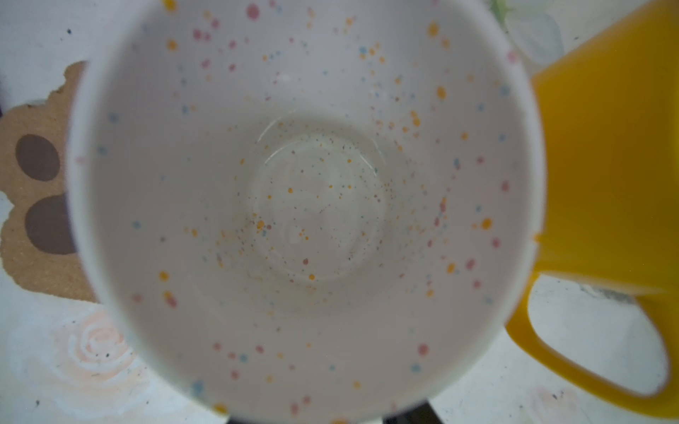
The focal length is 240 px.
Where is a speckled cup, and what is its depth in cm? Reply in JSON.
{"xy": [307, 155], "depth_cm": 13.1}
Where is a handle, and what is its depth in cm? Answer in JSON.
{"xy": [524, 339], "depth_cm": 11.1}
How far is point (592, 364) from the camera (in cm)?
15.9
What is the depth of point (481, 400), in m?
0.154
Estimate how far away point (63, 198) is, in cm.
12.8
